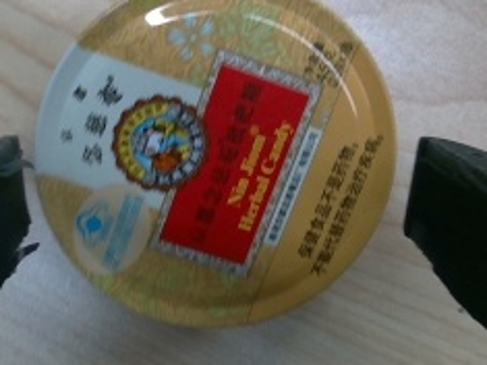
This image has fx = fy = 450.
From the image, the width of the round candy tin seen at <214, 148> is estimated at 6.8cm.
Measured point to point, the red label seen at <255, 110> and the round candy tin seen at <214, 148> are 1.0cm apart.
